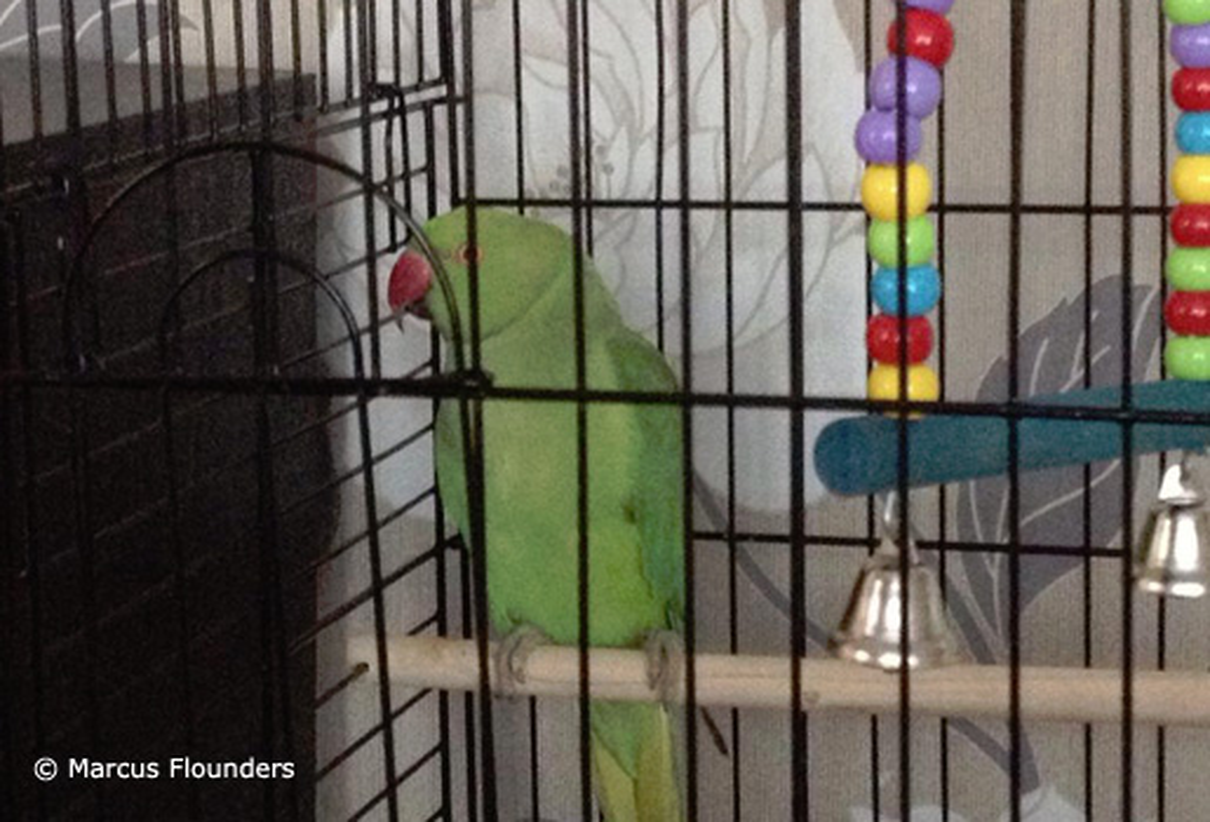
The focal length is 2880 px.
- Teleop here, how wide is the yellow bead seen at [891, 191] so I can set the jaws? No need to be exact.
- about 14 millimeters
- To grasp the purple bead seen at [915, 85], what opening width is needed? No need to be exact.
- about 14 millimeters
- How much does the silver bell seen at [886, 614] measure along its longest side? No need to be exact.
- about 35 millimeters
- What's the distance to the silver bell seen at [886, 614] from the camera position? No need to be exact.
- about 579 millimeters
